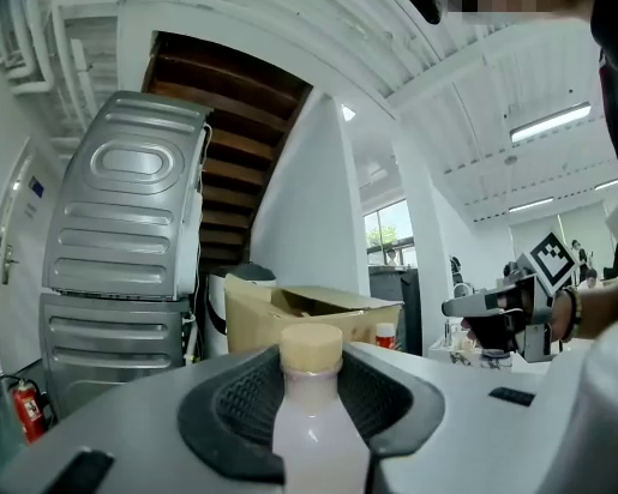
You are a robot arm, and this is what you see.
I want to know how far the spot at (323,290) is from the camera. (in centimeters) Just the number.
91.6
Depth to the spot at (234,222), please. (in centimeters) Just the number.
194.5
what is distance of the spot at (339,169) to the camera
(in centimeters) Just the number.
113.3
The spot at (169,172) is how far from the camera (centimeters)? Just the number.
52.9
